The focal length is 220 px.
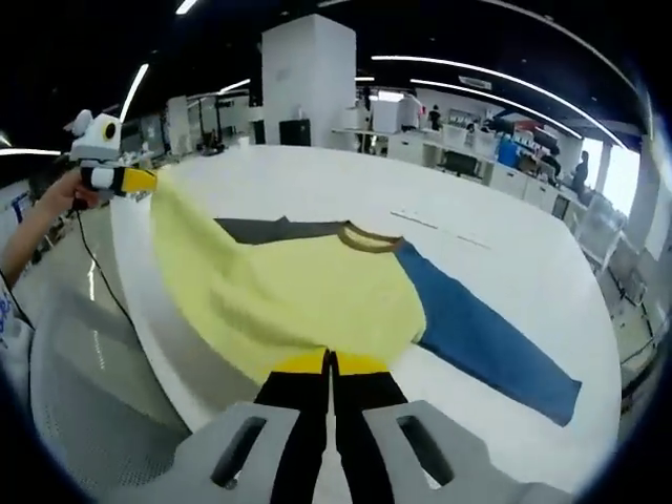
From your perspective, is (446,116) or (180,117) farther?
(446,116)

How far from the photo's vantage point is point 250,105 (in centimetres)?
292.4

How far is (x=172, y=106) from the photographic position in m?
3.736

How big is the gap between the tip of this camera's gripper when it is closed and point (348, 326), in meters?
0.149

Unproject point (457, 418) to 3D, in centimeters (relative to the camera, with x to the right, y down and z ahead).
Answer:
(13.6, 17.9, 16.2)

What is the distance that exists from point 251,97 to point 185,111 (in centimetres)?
315.8

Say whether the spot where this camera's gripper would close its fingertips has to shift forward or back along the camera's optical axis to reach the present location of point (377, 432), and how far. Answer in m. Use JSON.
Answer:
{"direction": "back", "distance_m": 0.080}

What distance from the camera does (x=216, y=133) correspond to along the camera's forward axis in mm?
4997

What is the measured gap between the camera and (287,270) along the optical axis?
355 millimetres

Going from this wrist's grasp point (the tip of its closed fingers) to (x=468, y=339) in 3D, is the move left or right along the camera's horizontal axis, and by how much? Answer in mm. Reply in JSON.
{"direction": "right", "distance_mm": 174}

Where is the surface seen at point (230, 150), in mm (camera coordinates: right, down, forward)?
(-752, -766, 1407)

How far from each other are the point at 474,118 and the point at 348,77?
4422 millimetres

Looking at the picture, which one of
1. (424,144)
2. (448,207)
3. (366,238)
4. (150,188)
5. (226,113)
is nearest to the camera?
(150,188)

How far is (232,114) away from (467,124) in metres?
6.646

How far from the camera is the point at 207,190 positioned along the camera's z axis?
0.709 m

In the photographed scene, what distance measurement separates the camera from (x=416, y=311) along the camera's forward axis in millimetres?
287

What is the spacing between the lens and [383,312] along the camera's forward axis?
290 mm

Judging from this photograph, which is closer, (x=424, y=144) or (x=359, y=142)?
(x=424, y=144)

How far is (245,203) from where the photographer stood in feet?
1.943

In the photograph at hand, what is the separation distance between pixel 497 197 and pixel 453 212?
371 mm

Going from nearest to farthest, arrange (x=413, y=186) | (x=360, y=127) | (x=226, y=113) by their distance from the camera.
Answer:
(x=413, y=186)
(x=360, y=127)
(x=226, y=113)

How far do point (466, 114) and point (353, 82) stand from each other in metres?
4.201

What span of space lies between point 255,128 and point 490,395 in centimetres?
410.7

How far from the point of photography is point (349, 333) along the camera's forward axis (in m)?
0.262

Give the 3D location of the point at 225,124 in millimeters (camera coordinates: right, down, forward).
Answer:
(-2957, -3595, 4914)

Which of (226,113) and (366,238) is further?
(226,113)

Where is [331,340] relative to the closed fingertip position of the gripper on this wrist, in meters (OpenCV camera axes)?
(-0.012, 0.048, 0.122)
